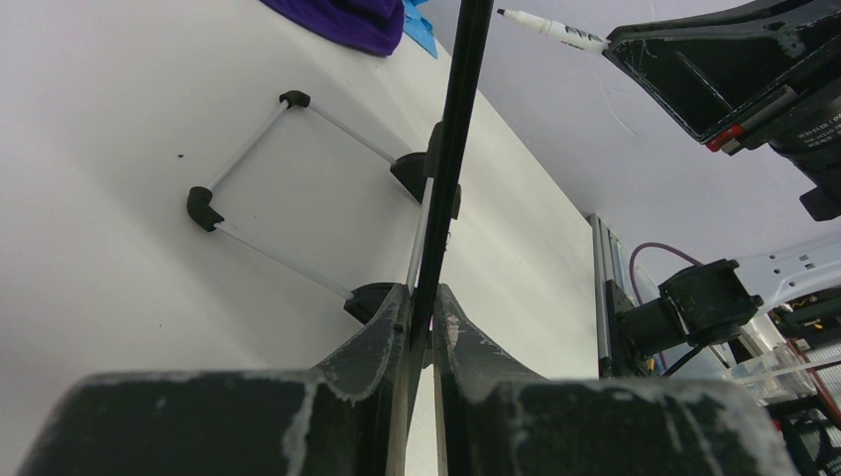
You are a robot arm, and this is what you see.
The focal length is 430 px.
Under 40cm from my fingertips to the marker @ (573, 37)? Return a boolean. true
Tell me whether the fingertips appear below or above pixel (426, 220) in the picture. below
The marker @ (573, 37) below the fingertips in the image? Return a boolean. false
